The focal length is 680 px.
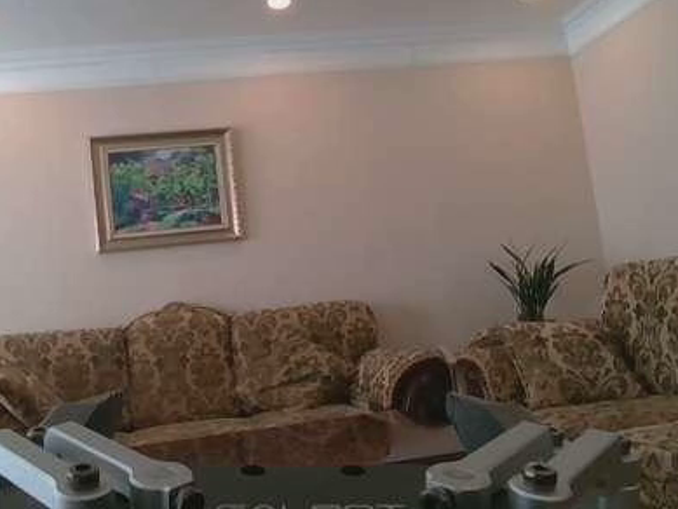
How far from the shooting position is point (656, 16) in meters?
3.592

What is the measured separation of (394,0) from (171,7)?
115.3 cm

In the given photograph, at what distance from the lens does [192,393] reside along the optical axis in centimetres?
315.1

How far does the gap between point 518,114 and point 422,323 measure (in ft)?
4.497

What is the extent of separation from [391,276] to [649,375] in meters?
1.510

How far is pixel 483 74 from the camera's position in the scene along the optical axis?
4.098 meters

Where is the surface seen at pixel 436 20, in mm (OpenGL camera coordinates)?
(540, 1323, -3916)

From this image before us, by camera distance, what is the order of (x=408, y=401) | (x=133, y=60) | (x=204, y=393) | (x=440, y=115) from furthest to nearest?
(x=440, y=115), (x=133, y=60), (x=204, y=393), (x=408, y=401)

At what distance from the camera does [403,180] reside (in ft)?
12.766

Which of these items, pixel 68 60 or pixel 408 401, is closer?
pixel 408 401

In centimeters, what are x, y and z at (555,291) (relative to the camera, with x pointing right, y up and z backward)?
(120.3, -21.1, -401.4)

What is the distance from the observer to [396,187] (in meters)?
3.873

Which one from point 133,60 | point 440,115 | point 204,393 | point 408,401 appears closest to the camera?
point 408,401

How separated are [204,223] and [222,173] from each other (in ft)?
0.956

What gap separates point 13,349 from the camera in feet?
9.861

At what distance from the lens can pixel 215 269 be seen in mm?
3568

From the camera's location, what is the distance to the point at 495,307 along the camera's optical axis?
12.870ft

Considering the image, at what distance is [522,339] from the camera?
2.610m

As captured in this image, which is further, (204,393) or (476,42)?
(476,42)

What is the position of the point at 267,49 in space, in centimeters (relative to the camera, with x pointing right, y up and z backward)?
(-40.1, 114.0, -375.8)

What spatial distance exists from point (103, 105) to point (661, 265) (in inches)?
106.89

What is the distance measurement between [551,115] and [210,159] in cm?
203.6

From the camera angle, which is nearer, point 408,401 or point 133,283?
point 408,401
